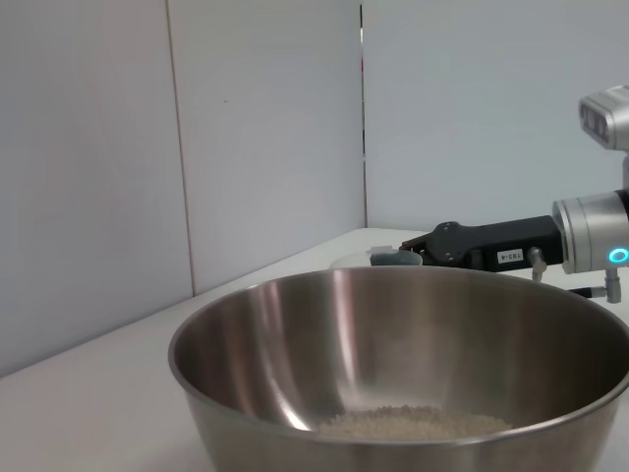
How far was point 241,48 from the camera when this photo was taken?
68.9cm

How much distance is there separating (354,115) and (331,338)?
1.946 feet

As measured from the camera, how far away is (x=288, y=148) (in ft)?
2.577

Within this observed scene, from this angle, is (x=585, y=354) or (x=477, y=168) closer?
(x=585, y=354)

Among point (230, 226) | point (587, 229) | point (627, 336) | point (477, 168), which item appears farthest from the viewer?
point (477, 168)

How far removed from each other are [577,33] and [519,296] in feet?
1.764

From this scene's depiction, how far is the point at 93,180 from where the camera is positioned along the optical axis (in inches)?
21.30

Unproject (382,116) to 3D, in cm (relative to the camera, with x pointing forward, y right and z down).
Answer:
(93.4, 11.7, -19.0)

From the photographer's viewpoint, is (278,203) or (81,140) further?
(278,203)

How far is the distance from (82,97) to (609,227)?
1.443ft

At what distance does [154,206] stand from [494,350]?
373 mm

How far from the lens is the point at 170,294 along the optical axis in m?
0.632

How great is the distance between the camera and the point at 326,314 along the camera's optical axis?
392 mm

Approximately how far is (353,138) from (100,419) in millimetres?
628

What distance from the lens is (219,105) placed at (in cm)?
66.8

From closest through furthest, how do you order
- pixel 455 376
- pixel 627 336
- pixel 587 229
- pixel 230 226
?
pixel 627 336, pixel 455 376, pixel 587 229, pixel 230 226

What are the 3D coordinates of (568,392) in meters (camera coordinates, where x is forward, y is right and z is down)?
(0.309, 0.133, 0.079)

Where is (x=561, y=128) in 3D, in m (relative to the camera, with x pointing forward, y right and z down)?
(0.788, 0.331, -0.144)

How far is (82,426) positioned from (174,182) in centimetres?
28.8

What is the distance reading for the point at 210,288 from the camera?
68.4 centimetres

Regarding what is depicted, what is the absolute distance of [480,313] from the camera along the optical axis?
0.372 m

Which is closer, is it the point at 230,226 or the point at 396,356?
the point at 396,356

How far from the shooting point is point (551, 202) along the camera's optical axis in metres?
0.815
